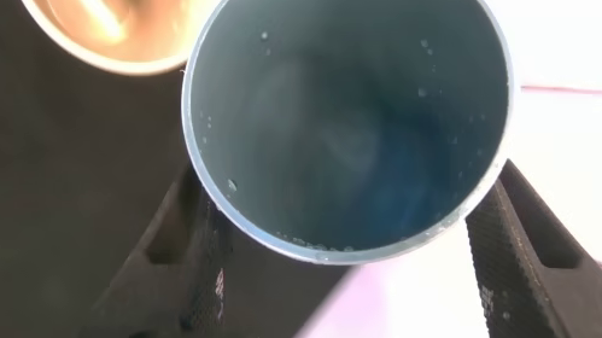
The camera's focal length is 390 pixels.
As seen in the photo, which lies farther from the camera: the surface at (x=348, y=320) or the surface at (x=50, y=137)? Ranking the surface at (x=348, y=320) and the surface at (x=50, y=137) by depth, the farther comes out as the surface at (x=348, y=320).
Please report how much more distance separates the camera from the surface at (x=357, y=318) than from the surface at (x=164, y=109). The distance from the camera to the surface at (x=357, y=318) exceeds that to the surface at (x=164, y=109) by 149mm.
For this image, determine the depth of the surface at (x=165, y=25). The camera's distance to the surface at (x=165, y=25) comes out to 210mm.
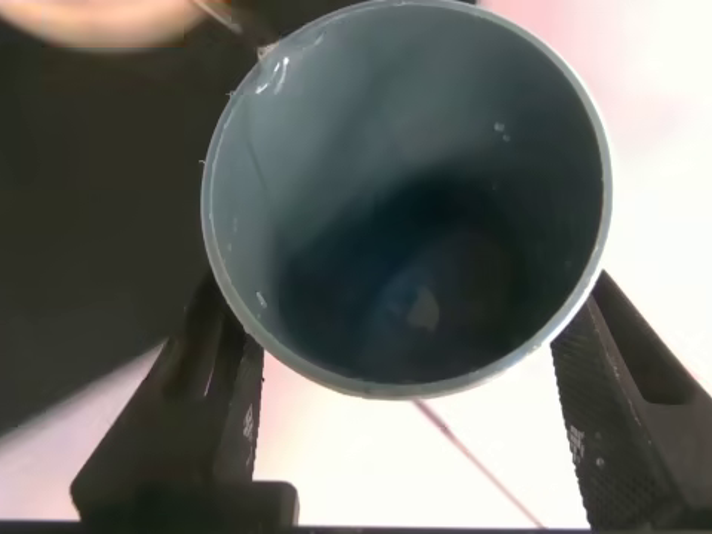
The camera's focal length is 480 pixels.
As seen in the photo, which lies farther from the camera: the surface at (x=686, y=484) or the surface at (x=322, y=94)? Ranking the surface at (x=686, y=484) and the surface at (x=322, y=94) by depth, the farther comes out as the surface at (x=322, y=94).
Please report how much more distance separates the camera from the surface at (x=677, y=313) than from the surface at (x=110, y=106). The distance from the camera to the surface at (x=677, y=313) exceeds that to the surface at (x=110, y=106) by 144mm.
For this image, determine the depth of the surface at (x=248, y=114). The camera's distance to the surface at (x=248, y=114) comes out to 89mm.
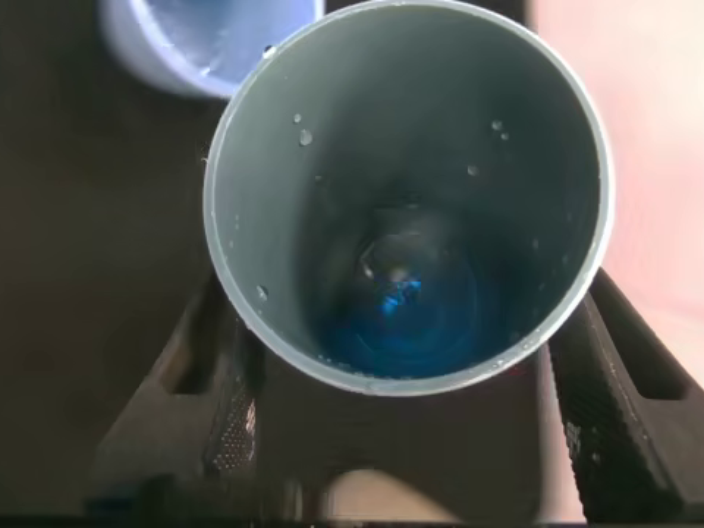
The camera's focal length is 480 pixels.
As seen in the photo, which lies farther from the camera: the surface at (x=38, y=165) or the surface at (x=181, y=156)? Ranking the surface at (x=38, y=165) and the surface at (x=181, y=156) by depth, the farther comes out as the surface at (x=181, y=156).
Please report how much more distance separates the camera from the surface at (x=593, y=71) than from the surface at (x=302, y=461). The distance from the camera to the surface at (x=593, y=71) exceeds that to the surface at (x=302, y=461) by 74mm.
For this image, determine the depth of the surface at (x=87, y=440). The camera's distance to the surface at (x=87, y=440) comes out to 285mm.
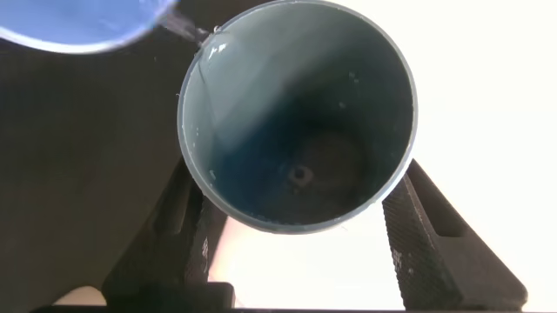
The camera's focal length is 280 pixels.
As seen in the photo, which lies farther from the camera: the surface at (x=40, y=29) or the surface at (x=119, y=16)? Ranking the surface at (x=40, y=29) and the surface at (x=119, y=16) by depth, the farther comes out as the surface at (x=119, y=16).
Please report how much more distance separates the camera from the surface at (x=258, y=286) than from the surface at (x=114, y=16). The distance from the camera to the surface at (x=258, y=286) exceeds that to the surface at (x=114, y=16) by 304mm.
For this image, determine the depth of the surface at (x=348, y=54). The camera's distance to the surface at (x=348, y=54) comes out to 97mm.
